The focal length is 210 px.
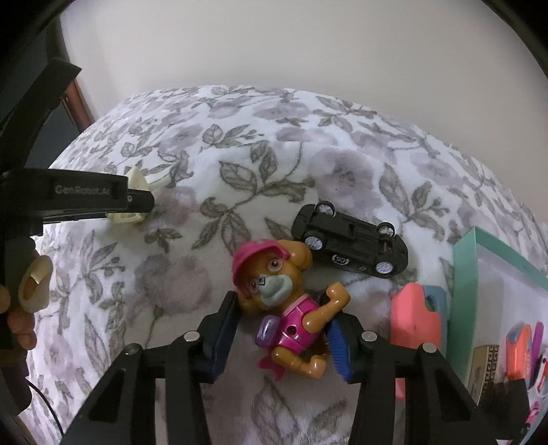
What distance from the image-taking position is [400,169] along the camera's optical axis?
0.547 ft

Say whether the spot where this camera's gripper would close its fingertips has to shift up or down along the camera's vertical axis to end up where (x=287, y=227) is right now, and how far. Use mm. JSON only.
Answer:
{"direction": "up", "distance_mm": 46}

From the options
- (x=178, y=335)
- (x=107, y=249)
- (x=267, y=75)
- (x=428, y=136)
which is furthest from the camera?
(x=267, y=75)

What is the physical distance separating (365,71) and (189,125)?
0.27 m

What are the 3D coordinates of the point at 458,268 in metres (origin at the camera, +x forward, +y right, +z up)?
(0.117, 0.139, -0.021)

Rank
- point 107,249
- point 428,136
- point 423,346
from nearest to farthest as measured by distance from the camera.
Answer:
1. point 423,346
2. point 107,249
3. point 428,136

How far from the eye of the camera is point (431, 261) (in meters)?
0.13

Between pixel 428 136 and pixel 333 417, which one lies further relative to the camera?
pixel 428 136

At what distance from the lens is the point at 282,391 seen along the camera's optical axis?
0.317 ft

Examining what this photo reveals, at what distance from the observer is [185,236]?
150mm

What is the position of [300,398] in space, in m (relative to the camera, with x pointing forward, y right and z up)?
(0.094, 0.013, -0.088)

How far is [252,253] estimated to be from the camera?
9.8 cm

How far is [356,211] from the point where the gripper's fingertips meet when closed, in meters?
0.09

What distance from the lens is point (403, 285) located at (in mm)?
124

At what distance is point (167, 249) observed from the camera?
145 millimetres

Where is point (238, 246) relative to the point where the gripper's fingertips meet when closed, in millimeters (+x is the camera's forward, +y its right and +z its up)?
(15, -28, 33)

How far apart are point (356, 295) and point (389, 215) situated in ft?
0.24

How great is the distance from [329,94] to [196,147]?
22.9 cm

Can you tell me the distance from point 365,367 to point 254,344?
67mm

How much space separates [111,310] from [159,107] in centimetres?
37.9

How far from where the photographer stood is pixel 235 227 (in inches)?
5.97

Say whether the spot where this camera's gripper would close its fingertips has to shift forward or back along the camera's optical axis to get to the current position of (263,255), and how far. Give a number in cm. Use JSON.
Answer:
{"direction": "back", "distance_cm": 2.9}

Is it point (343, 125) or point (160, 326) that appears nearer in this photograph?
point (160, 326)

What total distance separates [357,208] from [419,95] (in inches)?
9.55

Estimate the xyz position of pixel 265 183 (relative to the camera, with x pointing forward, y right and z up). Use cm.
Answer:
(17.3, -1.0, 4.9)

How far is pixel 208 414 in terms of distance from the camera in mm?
88
